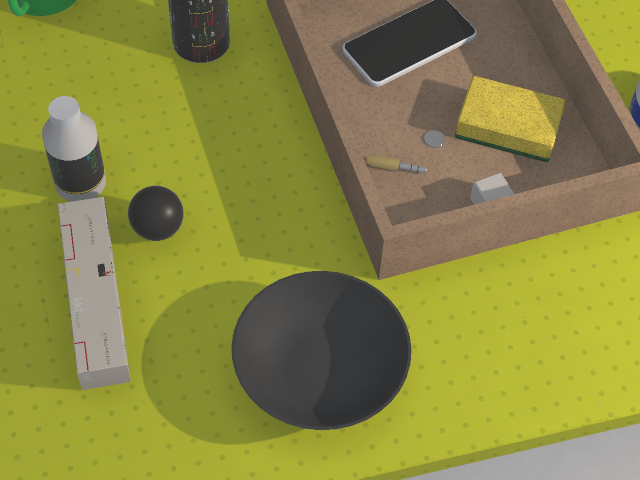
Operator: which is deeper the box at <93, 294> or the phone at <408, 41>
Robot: The phone.
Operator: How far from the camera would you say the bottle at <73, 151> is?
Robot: 1.26 metres.
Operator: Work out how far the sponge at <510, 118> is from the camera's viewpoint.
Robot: 1.37 metres.
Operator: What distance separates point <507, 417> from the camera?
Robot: 1.21 metres.
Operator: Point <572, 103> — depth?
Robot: 1.42 metres.
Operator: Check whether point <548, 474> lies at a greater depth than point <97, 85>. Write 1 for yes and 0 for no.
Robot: 1
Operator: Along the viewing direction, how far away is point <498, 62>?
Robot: 1.45 metres.
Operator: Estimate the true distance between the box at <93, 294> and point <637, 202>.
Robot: 0.57 metres.
